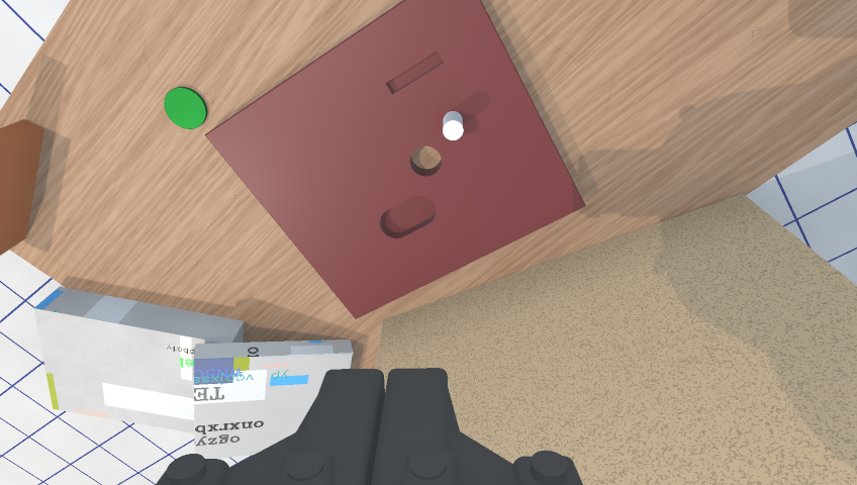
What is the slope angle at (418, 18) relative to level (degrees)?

0°

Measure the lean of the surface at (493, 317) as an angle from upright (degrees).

0°

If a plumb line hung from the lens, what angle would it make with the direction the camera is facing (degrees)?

29°

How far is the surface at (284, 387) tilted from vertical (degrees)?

71°

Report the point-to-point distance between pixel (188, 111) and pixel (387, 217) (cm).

10 centimetres

